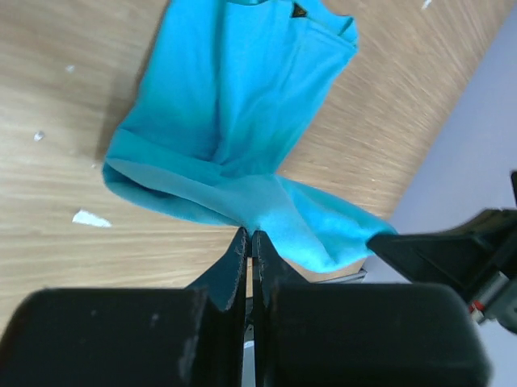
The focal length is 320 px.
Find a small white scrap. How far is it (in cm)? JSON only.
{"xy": [83, 217], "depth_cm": 27.7}
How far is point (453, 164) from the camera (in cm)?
68.7
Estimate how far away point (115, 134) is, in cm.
25.5
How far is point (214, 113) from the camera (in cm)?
30.5
